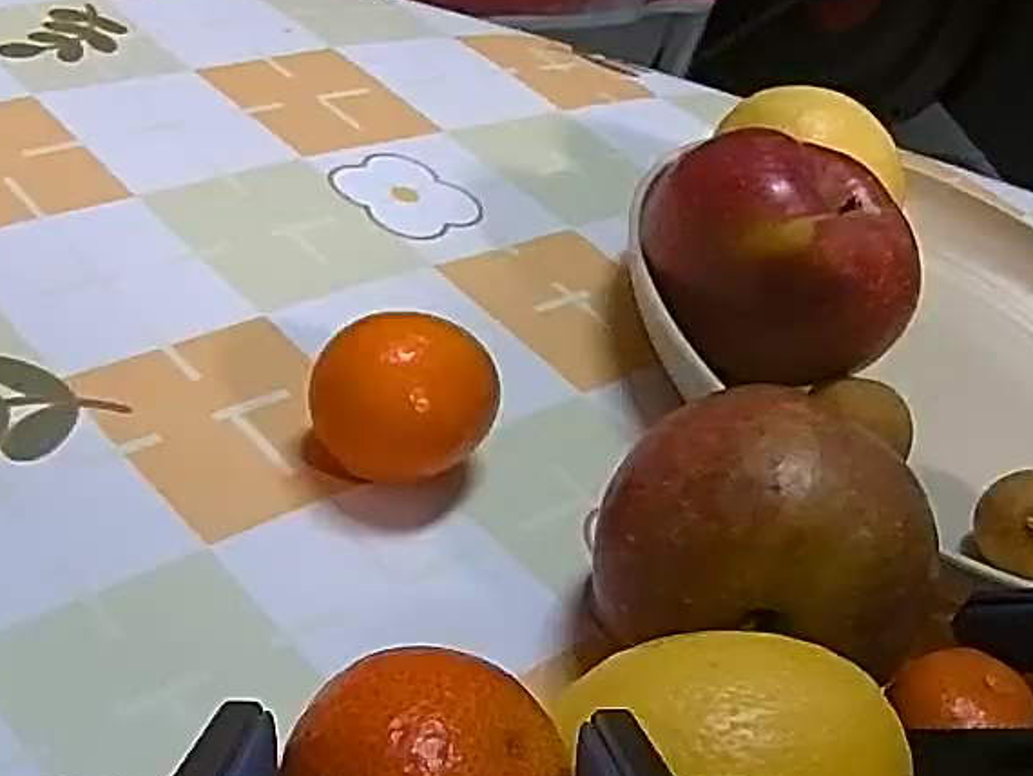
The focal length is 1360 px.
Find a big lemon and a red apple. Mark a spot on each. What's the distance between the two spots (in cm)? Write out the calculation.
Big lemon: pixel (742, 709), depth ≈ 20.0 cm
Red apple: pixel (783, 260), depth ≈ 30.7 cm
Gap across the image ≈ 8.9 cm
Depth gap = 30.7 - 20.0 = 10.7 cm
Distance = √(gap across the image² + depth gap²) = √(8.9² + 10.7²) = 13.9 cm
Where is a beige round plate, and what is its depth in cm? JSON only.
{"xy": [1024, 365], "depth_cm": 39.7}
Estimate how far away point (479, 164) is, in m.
0.410
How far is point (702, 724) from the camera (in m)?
0.198
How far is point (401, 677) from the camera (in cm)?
15.7
